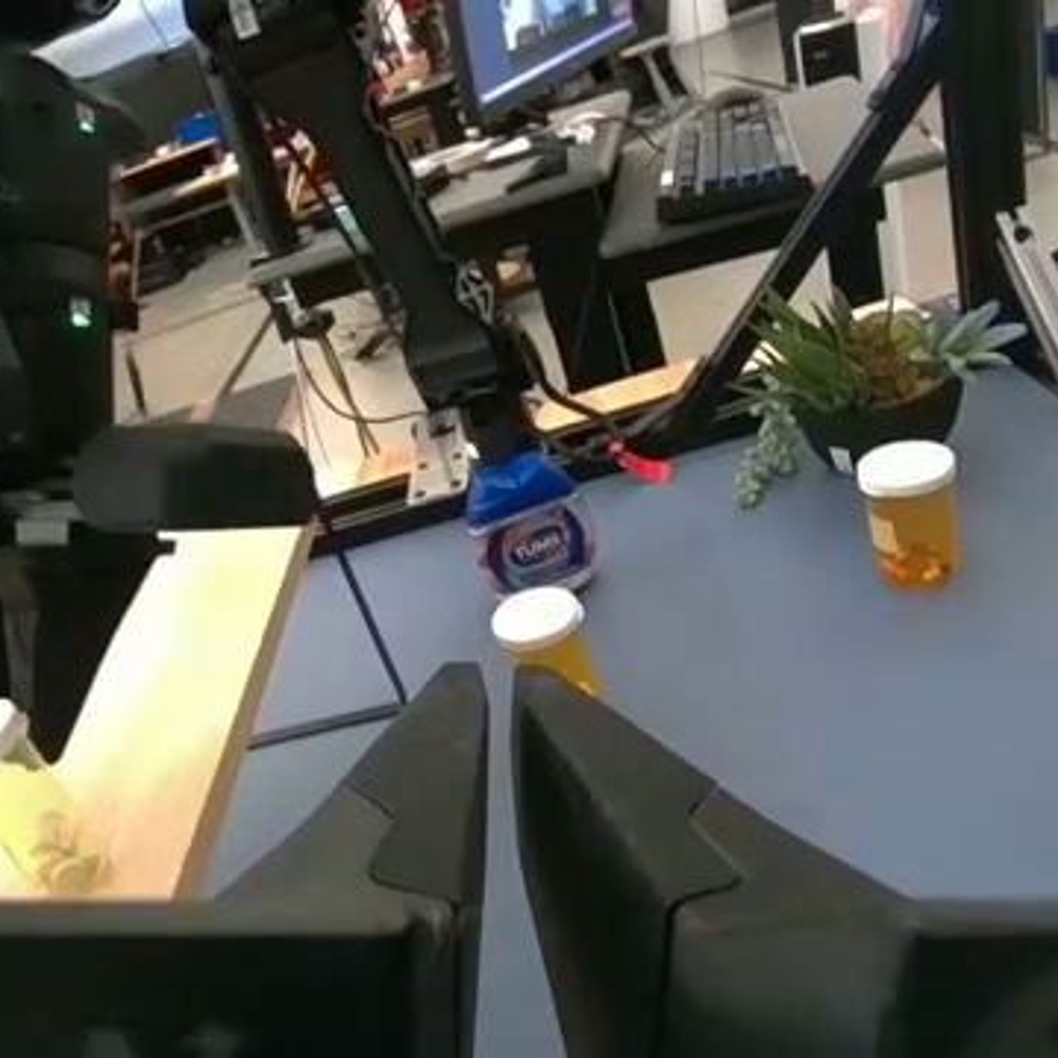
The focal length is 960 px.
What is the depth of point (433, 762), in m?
0.078
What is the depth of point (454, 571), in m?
0.676
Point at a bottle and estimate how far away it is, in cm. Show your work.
Location: (530, 524)
Edge pixels: (475, 538), (586, 510)
Size in the image = √((586 − 475)² + (538 − 510)²) = 114 px
Physical size ≈ 7.0 cm
Depth = focal length × physical size / size in the image = 960 × 7.0 / 114 = 58.9 cm
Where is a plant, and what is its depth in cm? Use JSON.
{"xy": [850, 357], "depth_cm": 56.5}
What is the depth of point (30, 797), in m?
0.270
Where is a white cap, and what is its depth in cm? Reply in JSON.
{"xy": [909, 468], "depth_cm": 48.4}
